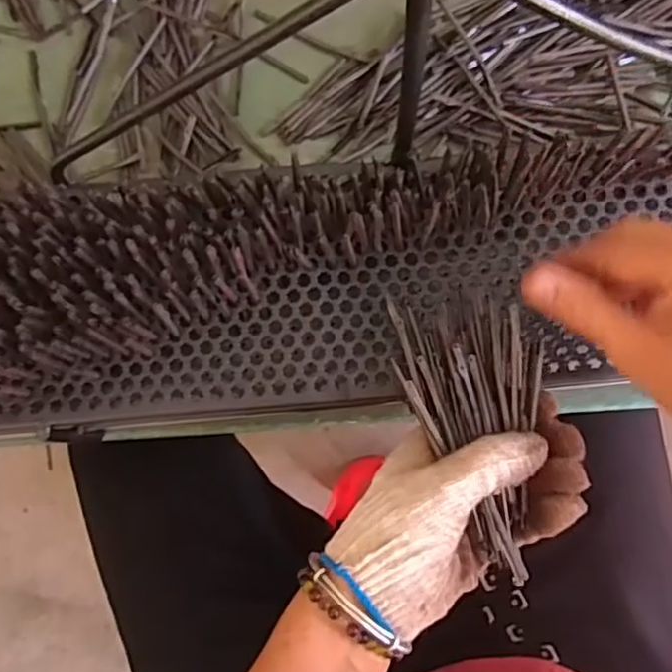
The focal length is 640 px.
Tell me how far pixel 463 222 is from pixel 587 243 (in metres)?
0.09

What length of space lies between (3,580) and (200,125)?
89.2 centimetres

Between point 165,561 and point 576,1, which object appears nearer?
point 576,1

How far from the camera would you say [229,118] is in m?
0.48

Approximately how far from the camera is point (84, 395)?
370 millimetres

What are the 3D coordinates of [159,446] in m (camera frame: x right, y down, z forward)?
(-0.151, 0.094, 0.546)

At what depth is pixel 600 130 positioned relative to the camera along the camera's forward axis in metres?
0.46

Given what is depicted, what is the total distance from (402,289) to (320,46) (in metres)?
0.22

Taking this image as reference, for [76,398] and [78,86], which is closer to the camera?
[76,398]

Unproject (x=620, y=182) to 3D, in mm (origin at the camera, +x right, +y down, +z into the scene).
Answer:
(166, -90, 374)

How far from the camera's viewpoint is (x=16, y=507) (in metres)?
1.05

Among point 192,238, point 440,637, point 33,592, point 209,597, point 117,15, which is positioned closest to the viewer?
point 192,238

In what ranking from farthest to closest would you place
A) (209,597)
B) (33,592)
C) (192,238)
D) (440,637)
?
1. (33,592)
2. (209,597)
3. (440,637)
4. (192,238)

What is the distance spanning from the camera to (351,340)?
367mm

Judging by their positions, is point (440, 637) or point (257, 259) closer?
point (257, 259)

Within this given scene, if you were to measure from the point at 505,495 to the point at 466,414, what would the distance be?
4.6 cm

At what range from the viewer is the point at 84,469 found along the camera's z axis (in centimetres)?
54.2

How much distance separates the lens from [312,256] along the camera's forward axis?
374 millimetres

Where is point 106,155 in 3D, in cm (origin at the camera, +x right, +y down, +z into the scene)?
(-17.0, -13.4, 47.7)

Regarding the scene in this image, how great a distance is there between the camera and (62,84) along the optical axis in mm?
494

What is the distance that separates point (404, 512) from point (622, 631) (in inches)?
9.13

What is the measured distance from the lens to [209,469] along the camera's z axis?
0.57m

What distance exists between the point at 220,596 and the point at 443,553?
0.31 metres
